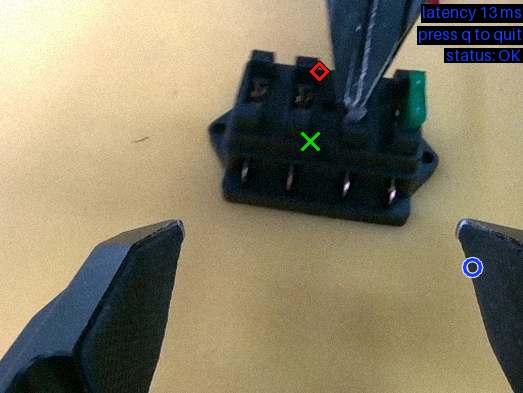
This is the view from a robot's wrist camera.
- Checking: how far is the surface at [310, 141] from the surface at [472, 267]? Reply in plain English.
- The distance is about 2.3 in.
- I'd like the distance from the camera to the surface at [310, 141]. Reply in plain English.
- 4.8 in.
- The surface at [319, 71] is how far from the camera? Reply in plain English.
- 5.3 in or so.
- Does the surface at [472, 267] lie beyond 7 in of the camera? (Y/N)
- N.
